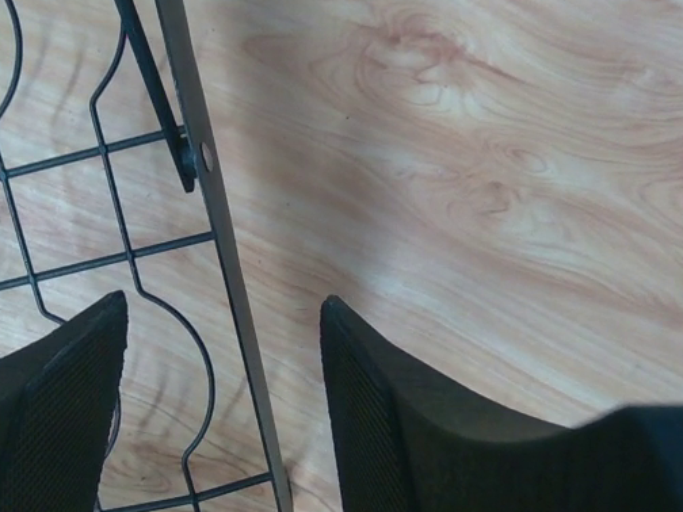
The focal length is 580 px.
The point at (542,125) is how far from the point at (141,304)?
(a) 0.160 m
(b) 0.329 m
a
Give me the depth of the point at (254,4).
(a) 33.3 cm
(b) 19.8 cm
b
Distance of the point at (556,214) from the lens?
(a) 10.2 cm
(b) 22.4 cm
b
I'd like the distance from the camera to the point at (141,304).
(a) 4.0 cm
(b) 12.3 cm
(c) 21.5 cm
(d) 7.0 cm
c
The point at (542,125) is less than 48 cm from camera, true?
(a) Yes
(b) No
a
